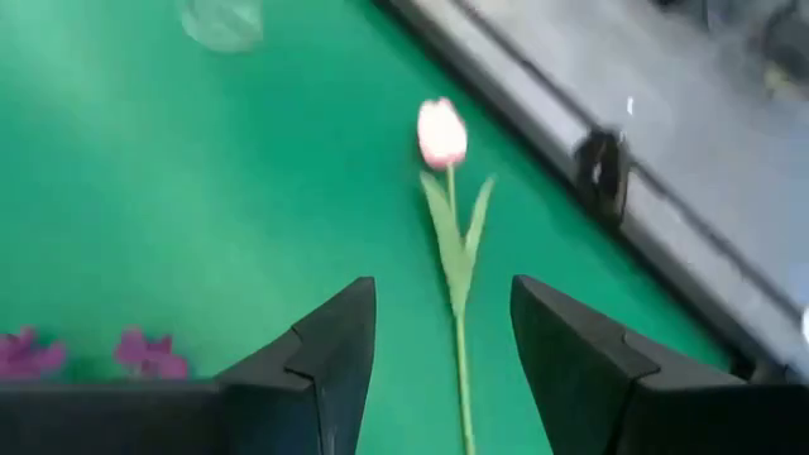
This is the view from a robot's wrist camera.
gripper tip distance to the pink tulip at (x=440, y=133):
8 inches.
